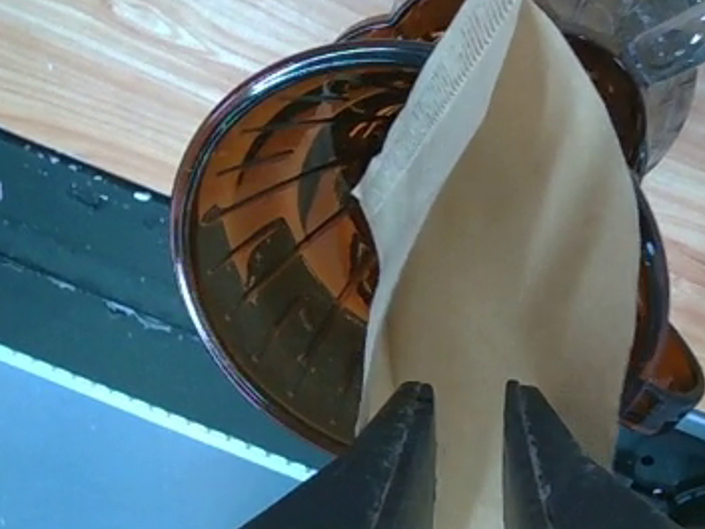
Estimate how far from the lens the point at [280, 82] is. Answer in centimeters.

16.3 cm

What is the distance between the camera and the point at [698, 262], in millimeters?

336 mm

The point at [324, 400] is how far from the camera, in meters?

0.209 m

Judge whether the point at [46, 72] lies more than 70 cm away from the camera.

no

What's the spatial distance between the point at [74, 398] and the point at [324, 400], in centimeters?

29.8 cm

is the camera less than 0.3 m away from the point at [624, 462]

no

